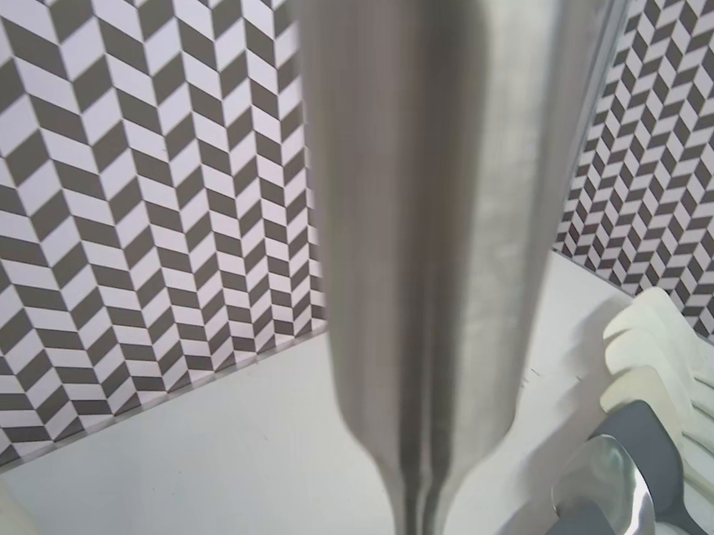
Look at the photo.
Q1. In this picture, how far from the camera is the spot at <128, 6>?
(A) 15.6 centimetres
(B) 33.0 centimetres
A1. (B) 33.0 centimetres

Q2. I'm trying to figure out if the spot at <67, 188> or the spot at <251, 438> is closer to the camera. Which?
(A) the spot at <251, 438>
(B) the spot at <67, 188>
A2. (B) the spot at <67, 188>

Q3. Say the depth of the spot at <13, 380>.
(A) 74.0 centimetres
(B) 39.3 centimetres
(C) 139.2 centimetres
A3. (B) 39.3 centimetres

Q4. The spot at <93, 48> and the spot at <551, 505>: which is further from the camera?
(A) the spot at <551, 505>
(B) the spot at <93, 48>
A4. (A) the spot at <551, 505>

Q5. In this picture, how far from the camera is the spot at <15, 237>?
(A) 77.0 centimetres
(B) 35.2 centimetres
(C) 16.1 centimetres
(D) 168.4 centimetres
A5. (B) 35.2 centimetres

